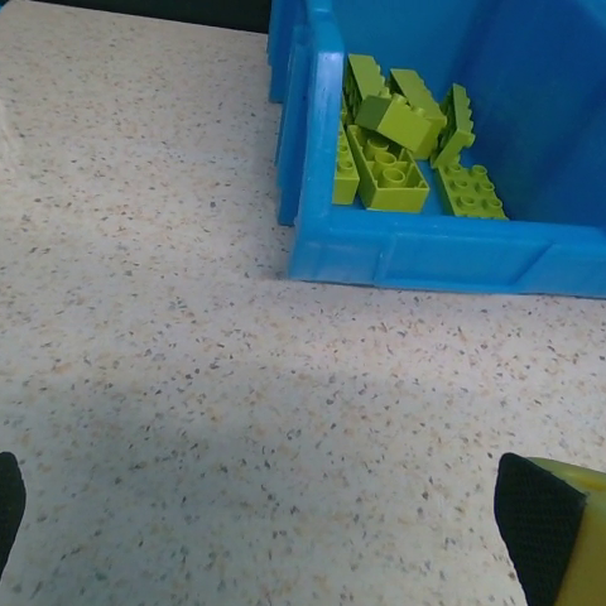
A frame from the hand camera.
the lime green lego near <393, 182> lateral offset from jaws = Right: 8 centimeters
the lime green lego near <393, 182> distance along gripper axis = 21 centimeters
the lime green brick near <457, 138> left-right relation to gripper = Right
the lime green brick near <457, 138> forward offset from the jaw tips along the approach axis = 25 centimeters
